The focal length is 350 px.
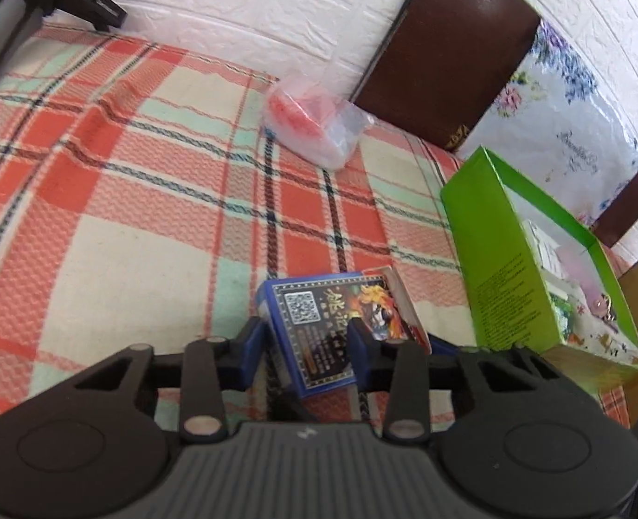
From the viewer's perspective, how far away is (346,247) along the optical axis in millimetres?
229

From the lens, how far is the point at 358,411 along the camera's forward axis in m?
0.163

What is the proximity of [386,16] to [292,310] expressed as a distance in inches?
14.00

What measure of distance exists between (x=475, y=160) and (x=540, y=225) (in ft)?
0.482

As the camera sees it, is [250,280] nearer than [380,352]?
No

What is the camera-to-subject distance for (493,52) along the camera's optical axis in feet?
1.098

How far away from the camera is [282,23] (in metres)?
0.322

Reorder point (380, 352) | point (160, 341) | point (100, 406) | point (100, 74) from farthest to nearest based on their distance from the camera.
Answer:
1. point (100, 74)
2. point (160, 341)
3. point (380, 352)
4. point (100, 406)

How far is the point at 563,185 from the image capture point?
51.9cm

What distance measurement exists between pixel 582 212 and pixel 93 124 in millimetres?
823

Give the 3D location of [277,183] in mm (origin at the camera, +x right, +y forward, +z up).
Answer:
(-29, 236, 53)

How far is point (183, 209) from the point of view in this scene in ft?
0.603

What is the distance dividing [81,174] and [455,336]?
261 millimetres

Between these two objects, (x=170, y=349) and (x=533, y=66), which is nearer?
(x=170, y=349)

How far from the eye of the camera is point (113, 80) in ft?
0.710

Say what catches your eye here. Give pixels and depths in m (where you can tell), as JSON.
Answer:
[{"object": "blue card box", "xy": [327, 318], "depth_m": 0.161}, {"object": "green open box", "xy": [541, 267]}]

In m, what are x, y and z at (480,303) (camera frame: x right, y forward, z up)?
(0.123, 0.242, -0.034)

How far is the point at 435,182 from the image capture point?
354mm
